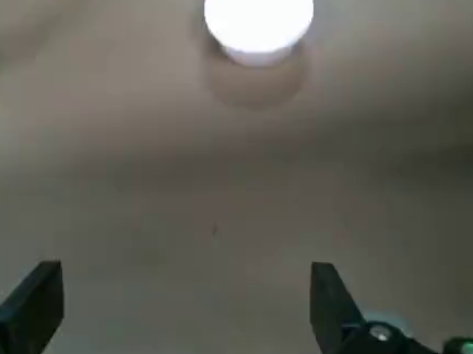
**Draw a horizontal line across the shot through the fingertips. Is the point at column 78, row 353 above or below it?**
The point at column 78, row 353 appears below the fingertips in the shot.

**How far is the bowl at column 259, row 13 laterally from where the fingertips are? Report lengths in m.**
0.054 m right.

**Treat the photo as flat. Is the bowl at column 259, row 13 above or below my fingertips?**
The bowl at column 259, row 13 appears above the fingertips in the photo.

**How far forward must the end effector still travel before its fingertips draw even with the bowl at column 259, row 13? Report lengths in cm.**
The bowl at column 259, row 13 is 33.1 cm ahead.

